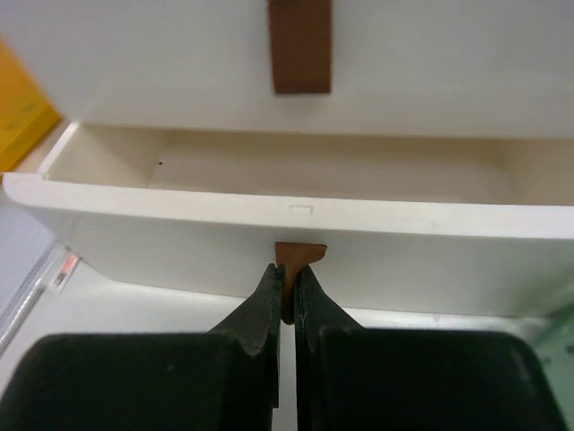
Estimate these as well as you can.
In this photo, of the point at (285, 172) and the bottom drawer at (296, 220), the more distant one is the point at (285, 172).
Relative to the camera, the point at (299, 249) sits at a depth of 0.133 m.
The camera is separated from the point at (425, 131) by 0.141 m.
